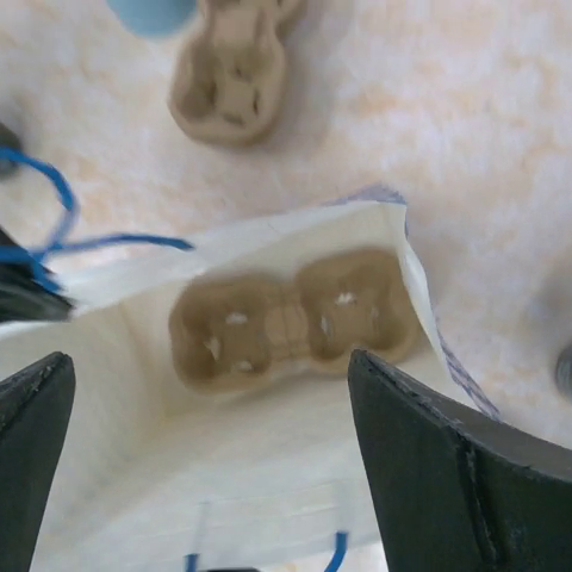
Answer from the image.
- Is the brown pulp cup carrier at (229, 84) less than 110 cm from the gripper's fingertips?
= Yes.
